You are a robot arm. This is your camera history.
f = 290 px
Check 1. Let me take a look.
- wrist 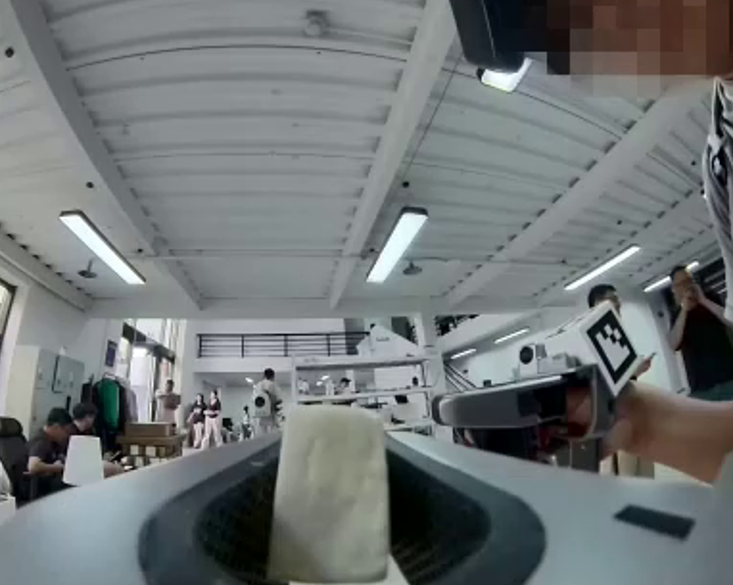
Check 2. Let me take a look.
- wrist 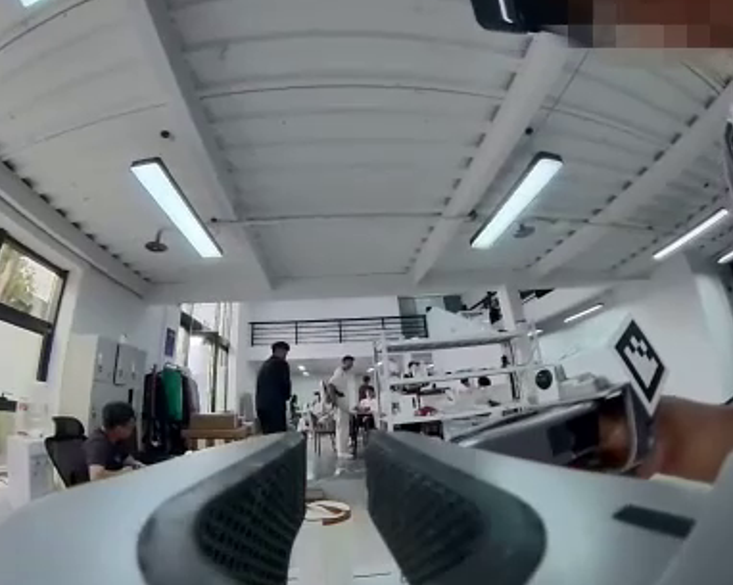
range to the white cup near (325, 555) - 0.50 m.
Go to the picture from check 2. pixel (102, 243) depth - 2.43 m.
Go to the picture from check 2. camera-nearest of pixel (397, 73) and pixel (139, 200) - Pixel (397, 73).
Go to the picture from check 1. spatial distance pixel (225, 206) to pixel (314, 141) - 0.98 m.
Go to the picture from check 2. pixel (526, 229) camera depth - 2.50 m.
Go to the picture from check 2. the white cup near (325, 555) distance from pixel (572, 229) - 4.08 m.
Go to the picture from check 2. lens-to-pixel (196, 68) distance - 1.16 m.
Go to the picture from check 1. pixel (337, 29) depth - 1.13 m.
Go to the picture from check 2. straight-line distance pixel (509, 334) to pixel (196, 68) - 3.92 m.
